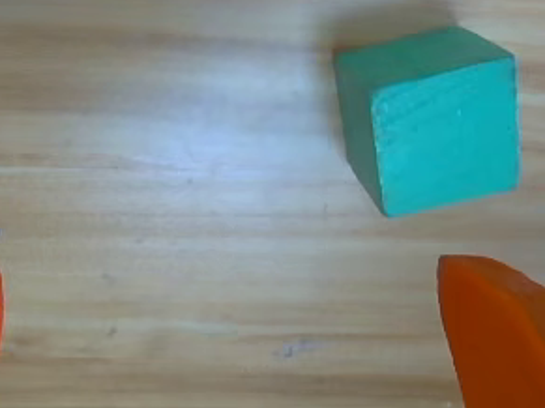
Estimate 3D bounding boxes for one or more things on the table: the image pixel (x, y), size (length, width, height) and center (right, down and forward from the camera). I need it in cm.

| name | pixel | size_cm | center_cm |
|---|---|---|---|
| green cube | [429, 118] | [4.3, 4.1, 4.1] | [4.3, -2.7, 23.1] |

